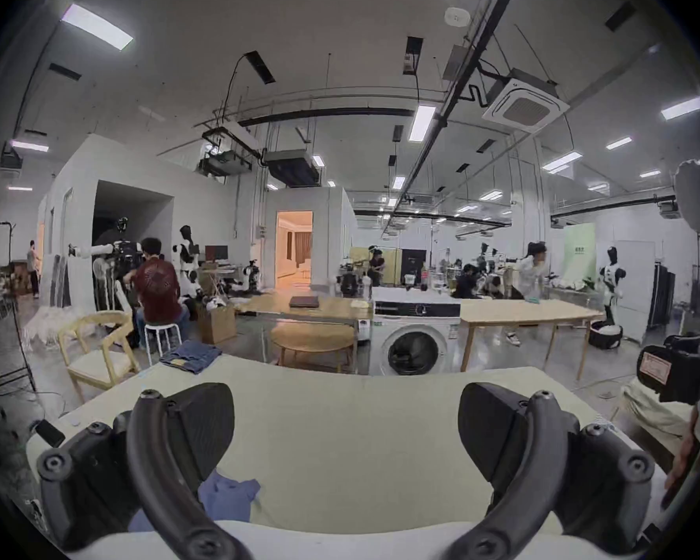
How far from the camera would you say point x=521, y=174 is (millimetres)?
4901 millimetres.

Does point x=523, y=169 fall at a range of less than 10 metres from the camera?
Yep.

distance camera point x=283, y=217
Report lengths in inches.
258.6 inches.

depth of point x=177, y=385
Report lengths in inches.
26.9 inches.

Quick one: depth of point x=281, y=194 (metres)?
6.245 metres.

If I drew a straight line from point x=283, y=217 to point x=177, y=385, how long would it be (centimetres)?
648.4 centimetres.

